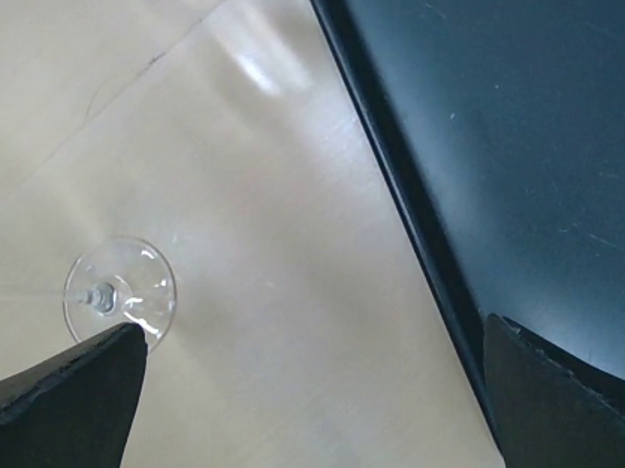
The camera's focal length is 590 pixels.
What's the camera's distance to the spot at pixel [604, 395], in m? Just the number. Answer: 0.09
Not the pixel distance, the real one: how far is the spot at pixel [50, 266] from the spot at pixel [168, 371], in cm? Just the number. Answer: 10
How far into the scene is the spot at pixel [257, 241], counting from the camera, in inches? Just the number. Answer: 12
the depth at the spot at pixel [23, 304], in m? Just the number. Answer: 0.34
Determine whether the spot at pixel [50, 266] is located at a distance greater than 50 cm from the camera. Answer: No
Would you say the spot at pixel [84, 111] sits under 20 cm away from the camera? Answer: No
